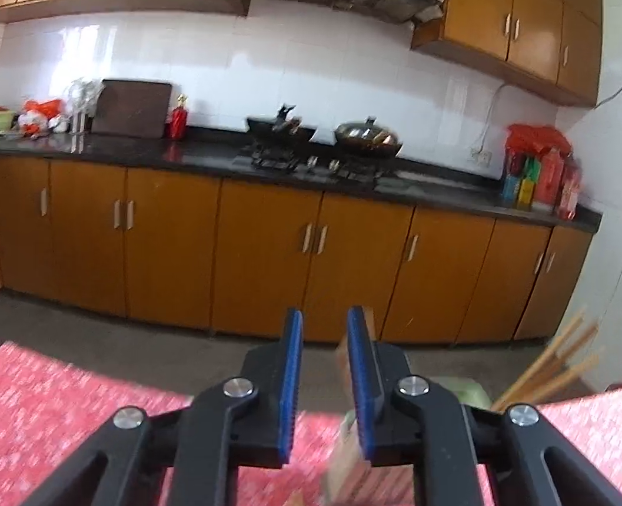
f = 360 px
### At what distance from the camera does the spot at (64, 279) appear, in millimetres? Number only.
1379

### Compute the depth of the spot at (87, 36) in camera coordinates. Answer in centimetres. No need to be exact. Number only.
147

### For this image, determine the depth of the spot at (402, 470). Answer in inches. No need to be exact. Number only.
11

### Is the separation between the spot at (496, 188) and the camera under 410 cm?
Yes

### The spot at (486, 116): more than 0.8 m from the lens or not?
Yes

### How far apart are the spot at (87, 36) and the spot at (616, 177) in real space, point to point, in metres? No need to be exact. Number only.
3.06

